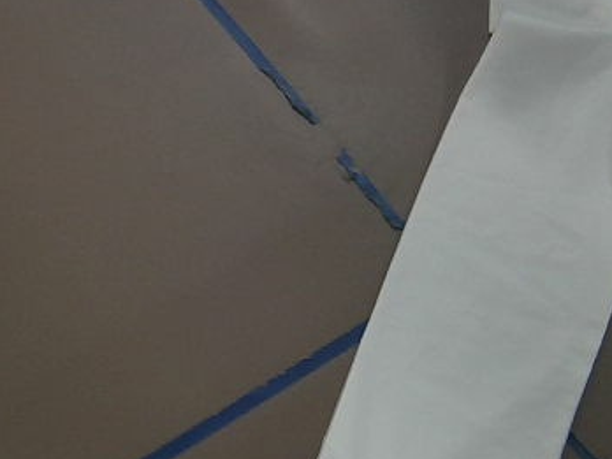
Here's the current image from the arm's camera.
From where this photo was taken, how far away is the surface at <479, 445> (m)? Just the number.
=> 0.474
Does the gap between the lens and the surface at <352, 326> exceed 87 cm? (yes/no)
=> no
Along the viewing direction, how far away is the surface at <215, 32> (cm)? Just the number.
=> 60.7
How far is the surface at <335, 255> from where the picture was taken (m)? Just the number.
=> 0.526
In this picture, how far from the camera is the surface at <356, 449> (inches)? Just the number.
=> 18.3
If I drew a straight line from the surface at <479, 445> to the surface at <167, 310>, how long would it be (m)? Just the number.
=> 0.201
